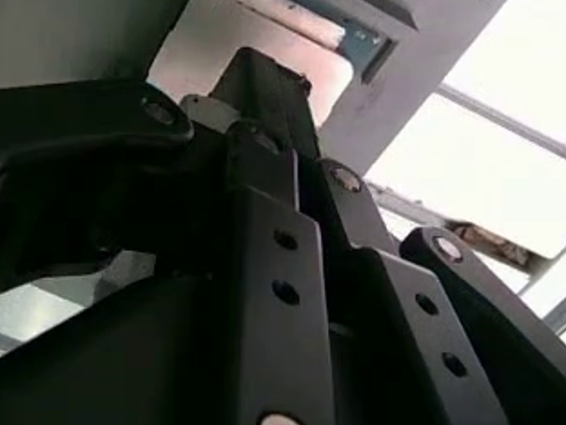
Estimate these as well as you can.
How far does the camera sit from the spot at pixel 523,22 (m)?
0.185 m
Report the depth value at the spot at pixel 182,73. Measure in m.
0.166 m
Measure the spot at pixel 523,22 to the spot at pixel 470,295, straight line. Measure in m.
0.098 m
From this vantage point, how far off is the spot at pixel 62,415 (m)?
0.066 m
